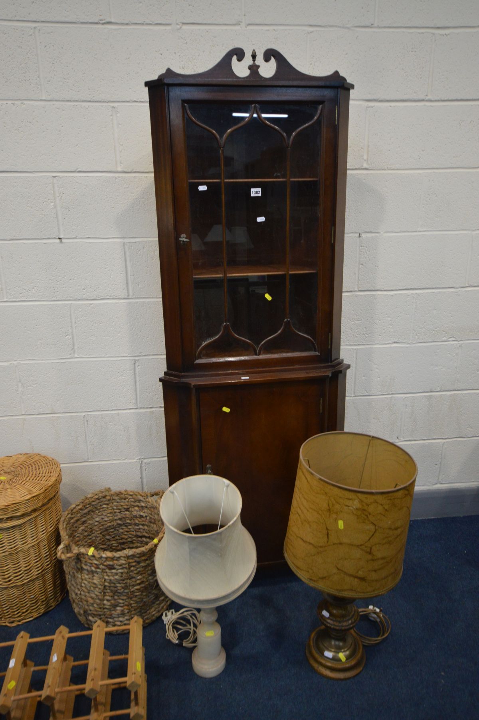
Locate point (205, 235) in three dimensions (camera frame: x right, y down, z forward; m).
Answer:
(-0.11, -0.39, 1.59)

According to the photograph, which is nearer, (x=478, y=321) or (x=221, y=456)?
(x=221, y=456)

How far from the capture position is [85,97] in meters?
1.73

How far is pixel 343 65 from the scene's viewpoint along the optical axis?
5.88ft

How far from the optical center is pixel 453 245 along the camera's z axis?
2.01 meters

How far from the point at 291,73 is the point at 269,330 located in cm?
77

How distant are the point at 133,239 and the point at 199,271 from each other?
0.40 meters

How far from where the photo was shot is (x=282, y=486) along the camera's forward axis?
1.81m

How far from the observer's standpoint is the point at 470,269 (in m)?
2.05

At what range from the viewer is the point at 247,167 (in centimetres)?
155

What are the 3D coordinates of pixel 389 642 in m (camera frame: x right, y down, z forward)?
(0.51, 0.96, 1.71)

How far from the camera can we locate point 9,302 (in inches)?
74.2

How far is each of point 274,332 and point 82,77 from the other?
1084 mm

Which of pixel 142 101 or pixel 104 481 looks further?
pixel 104 481

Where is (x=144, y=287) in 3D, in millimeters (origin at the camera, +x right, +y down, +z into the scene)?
(-360, -274, 1912)

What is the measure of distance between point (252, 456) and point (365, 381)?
2.15ft

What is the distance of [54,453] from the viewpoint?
207cm

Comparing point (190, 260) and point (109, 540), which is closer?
point (190, 260)

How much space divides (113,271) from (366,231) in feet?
3.22

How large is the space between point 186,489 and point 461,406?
1.33 metres

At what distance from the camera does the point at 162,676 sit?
161cm
